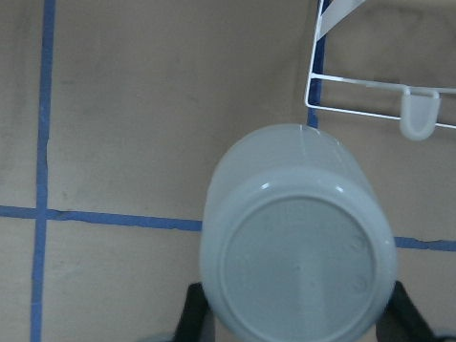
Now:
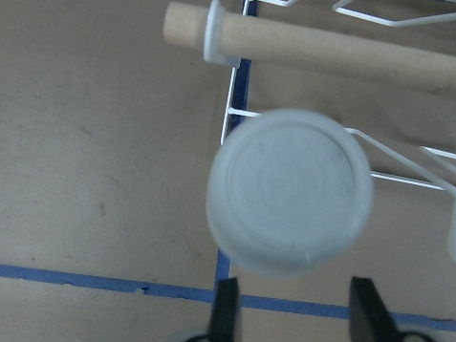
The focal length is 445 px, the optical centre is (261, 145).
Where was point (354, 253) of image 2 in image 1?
[413, 191]
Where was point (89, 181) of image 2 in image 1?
[194, 139]
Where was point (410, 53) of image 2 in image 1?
out of view
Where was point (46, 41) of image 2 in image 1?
[160, 26]
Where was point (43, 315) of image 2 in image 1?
[154, 257]
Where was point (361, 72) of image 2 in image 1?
out of view
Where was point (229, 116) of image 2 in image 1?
[311, 79]
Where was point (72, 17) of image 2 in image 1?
[181, 6]
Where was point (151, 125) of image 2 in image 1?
[246, 91]
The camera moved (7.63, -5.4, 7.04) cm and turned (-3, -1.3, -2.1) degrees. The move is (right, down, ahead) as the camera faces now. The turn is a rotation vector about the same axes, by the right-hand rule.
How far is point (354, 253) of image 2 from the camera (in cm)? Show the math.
In image 1: (413, 191)
Lens distortion: small
Corrected for the turn = (413, 191) rotated by (3, 1.3, 2.1) degrees = (422, 174)
Parallax in y = 174 − 253 = -79 px
Pixels from centre = 174 − 145 = 29 px
Depth = (focal length × move down − pixels from centre × move ahead) ÷ parallax = (445 × (-5.4) − 29 × 7.04) ÷ (-79) = (-2403 − 204.16) ÷ (-79) = -2607.16 ÷ (-79) = 33.0 cm
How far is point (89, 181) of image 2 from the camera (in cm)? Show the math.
In image 1: (194, 139)
Lens distortion: small
Corrected for the turn = (194, 139) rotated by (3, 1.3, 2.1) degrees = (205, 113)
Parallax in x = 205 − 89 = 116 px
Pixels from centre = 205 − 261 = -56 px
Depth = (focal length × move right − pixels from centre × move ahead) ÷ parallax = (445 × 7.63 − (-56) × 7.04) ÷ 116 = (3395.35 − (-394.24)) ÷ 116 = 3789.59 ÷ 116 = 32.7 cm
